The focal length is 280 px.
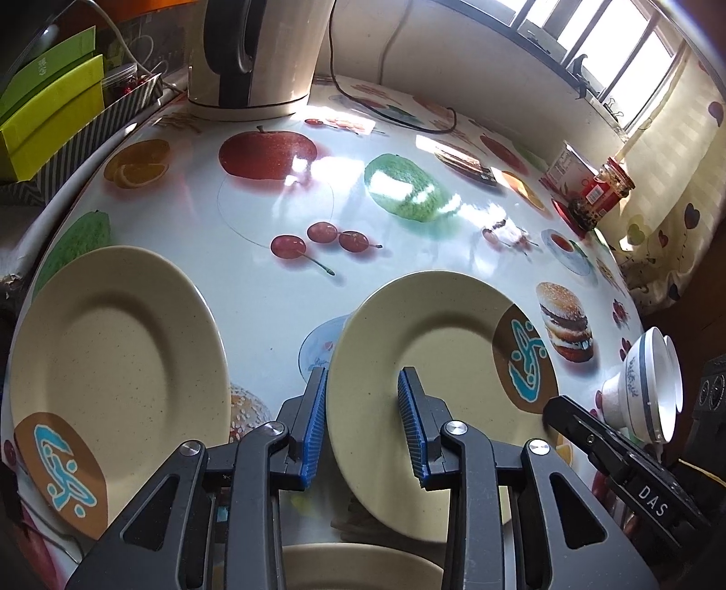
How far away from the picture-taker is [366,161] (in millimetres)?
222

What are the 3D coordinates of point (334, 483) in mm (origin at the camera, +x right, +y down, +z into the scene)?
(-12, 80, 107)

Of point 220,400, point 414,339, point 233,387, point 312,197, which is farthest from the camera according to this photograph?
point 312,197

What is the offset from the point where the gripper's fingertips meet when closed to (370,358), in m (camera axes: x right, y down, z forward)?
(0.005, -0.011, -0.007)

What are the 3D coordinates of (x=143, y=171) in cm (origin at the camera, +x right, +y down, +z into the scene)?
(-17.2, -10.5, 15.0)

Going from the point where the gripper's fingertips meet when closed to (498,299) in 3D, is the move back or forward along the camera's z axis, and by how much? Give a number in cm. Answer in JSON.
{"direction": "forward", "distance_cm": 3.0}

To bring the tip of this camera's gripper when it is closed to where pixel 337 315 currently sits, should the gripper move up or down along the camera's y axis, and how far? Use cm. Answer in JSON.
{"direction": "up", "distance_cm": 2.9}

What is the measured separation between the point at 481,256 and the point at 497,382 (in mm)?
106

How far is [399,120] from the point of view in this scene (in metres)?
0.30

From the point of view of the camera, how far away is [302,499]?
100 mm

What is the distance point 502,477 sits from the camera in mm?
61

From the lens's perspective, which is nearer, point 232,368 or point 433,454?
point 433,454

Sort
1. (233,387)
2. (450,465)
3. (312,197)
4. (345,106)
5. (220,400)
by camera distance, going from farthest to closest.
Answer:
(345,106) > (312,197) > (233,387) > (220,400) > (450,465)

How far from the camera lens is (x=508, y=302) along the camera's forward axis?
0.529 ft

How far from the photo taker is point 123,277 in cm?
10.2

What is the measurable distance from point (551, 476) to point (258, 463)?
7.9 centimetres

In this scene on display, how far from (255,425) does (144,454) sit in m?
0.06

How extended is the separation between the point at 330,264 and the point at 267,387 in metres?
0.08

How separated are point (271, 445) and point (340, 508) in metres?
0.06

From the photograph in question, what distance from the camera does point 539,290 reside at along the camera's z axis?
0.21 meters

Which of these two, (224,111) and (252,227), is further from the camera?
(224,111)

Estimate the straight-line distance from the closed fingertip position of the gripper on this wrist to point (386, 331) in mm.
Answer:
25

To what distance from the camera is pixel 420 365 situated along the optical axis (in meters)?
0.14

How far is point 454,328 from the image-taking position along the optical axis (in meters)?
0.15

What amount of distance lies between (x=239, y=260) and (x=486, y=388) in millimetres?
157

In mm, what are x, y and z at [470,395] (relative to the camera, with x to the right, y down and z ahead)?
(59, 49, 137)

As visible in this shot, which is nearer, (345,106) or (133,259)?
(133,259)
